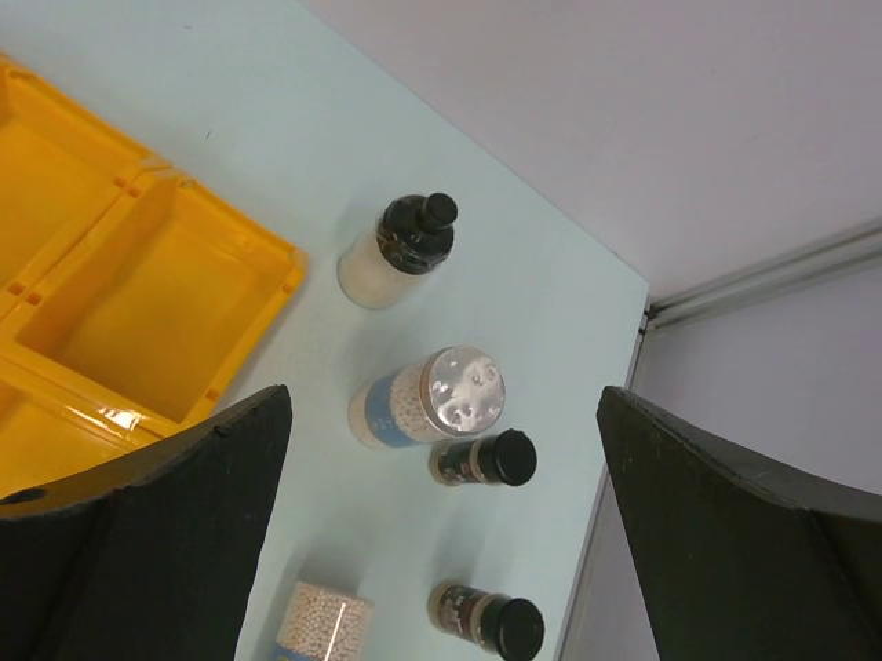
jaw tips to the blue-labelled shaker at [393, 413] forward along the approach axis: 11 centimeters
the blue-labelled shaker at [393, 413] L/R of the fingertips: Left
